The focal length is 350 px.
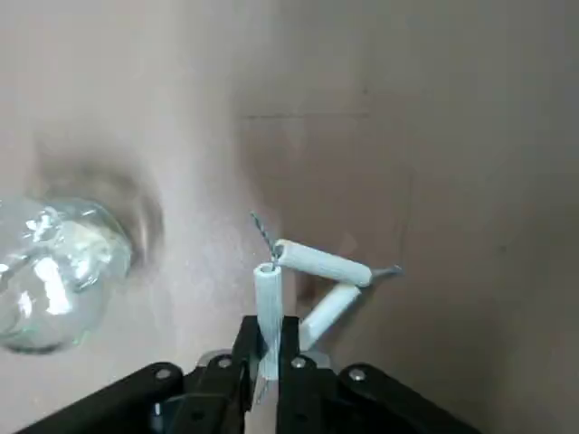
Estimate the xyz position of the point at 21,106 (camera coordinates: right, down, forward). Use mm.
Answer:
(-142, -61, 183)

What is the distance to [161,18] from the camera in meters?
0.165

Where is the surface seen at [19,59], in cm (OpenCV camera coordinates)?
(-13.7, -8.2, 17.6)

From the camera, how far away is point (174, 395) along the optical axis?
0.329 ft

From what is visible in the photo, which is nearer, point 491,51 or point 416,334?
point 491,51

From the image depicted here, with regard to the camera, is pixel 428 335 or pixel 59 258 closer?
pixel 59 258

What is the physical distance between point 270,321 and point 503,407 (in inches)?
7.08

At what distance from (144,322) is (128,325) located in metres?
0.011

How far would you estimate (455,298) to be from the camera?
0.200 m

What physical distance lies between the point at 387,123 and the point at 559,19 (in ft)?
0.276

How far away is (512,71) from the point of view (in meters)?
0.163

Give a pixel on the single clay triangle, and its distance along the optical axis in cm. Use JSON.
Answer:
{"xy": [320, 263], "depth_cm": 17.3}

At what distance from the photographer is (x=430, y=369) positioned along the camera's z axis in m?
0.216

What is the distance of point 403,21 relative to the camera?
0.522 feet

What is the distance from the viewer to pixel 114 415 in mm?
87

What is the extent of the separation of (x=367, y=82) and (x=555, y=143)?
97 millimetres

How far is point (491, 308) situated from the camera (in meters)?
0.201
